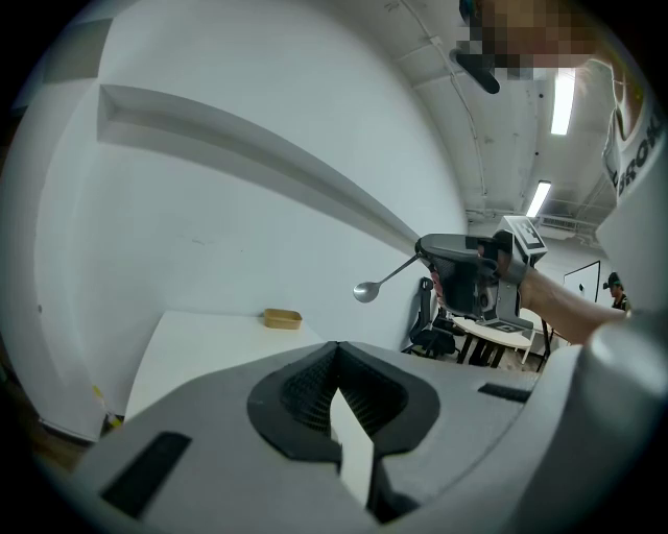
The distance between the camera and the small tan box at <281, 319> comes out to sixty-four centimetres.
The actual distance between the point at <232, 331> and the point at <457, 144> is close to three hundred twenty-seven centimetres.
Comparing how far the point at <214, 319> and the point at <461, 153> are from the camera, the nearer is the point at <214, 319>.
